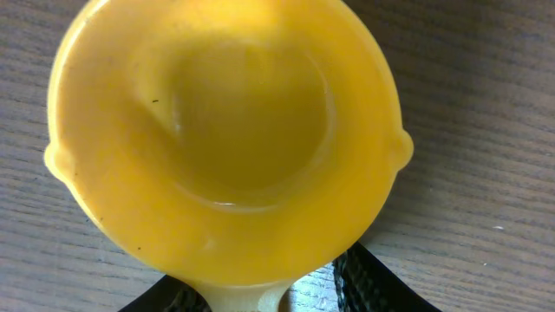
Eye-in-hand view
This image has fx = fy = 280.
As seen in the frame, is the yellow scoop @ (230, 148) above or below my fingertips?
Above

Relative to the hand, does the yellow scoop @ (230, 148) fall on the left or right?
Left

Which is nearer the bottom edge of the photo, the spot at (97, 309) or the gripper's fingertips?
The spot at (97, 309)

